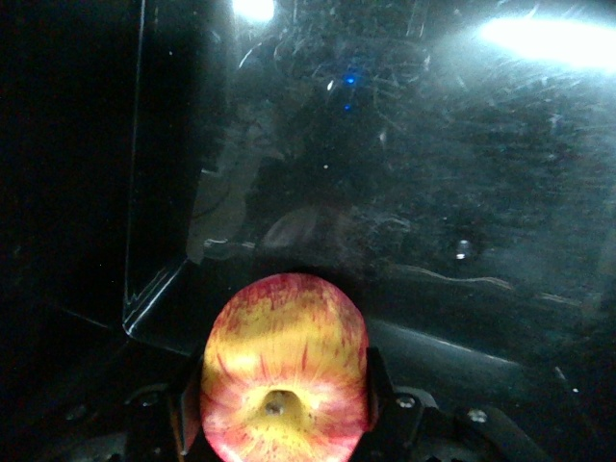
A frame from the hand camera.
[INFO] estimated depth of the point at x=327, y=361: 12 centimetres
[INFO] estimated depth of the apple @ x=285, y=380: 12 centimetres
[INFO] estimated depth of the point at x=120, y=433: 10 centimetres
